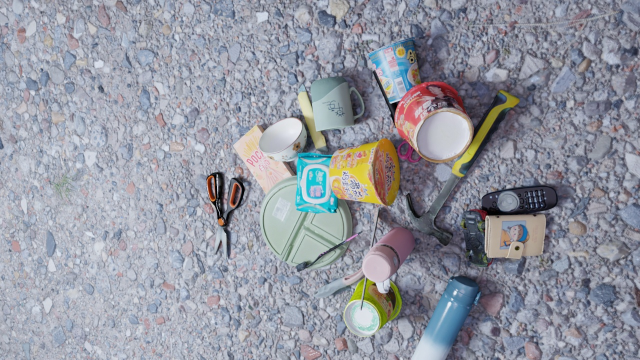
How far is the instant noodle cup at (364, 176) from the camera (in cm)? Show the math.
Edges: (329, 172), (400, 173)
Actual size ≈ 14.8 cm
Size in pixels = √((400 − 329)² + (173 − 172)²) = 71 px
Focal length ≈ 460 px
Depth = focal length × actual size ÷ size in pixels = 460 × 14.8 ÷ 71 = 95.9 cm
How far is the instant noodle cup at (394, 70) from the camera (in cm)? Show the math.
Edges: (379, 48), (399, 101)
Actual size ≈ 11.4 cm
Size in pixels = √((399 − 379)² + (101 − 48)²) = 57 px
Depth = focal length × actual size ÷ size in pixels = 460 × 11.4 ÷ 57 = 92.0 cm
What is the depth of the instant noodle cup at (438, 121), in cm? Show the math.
Edges: (435, 81), (435, 162)
Actual size ≈ 15.4 cm
Size in pixels = 162 − 81 = 81 px
Depth = focal length × actual size ÷ size in pixels = 460 × 15.4 ÷ 81 = 87.5 cm
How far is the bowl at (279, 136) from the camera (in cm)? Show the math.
Edges: (258, 141), (306, 141)
Actual size ≈ 10.8 cm
Size in pixels = 306 − 258 = 48 px
Depth = focal length × actual size ÷ size in pixels = 460 × 10.8 ÷ 48 = 103.5 cm
